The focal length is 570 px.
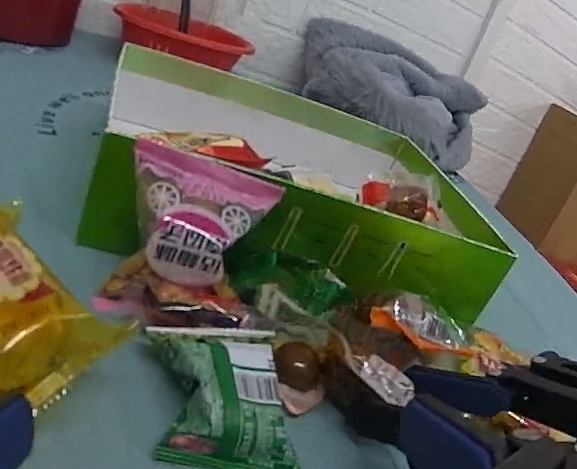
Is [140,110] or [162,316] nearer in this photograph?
[162,316]

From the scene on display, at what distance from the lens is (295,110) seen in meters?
0.494

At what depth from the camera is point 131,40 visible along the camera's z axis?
0.627m

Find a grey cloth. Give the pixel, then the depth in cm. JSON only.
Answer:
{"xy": [388, 90], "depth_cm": 70.1}

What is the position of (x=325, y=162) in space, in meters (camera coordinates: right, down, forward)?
(0.035, -0.067, 0.527)

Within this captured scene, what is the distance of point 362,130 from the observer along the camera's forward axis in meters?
0.518

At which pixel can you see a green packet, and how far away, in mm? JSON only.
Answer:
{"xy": [229, 402], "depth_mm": 209}

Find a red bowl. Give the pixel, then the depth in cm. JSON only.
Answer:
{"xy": [179, 41], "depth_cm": 60.7}

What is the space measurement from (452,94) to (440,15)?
0.490 ft

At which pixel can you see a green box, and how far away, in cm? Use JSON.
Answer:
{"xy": [358, 241], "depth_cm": 32.8}

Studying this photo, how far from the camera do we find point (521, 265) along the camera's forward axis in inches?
23.30

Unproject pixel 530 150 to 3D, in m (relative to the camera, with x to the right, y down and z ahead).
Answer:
(0.461, -0.161, 1.002)

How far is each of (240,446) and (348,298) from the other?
4.92 inches

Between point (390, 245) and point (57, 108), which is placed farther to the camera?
point (57, 108)

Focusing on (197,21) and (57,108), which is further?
(197,21)

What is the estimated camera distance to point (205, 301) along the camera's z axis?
0.853 ft

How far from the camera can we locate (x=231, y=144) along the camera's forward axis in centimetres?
39.1

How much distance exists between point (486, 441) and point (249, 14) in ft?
2.517

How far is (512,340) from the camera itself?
0.419 m

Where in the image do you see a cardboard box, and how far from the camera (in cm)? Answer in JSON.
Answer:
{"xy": [570, 189], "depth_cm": 89.8}

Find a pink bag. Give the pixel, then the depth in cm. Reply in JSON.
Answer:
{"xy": [191, 218], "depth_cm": 26.0}

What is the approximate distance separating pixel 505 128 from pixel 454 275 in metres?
0.719

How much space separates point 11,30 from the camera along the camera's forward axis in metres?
0.572
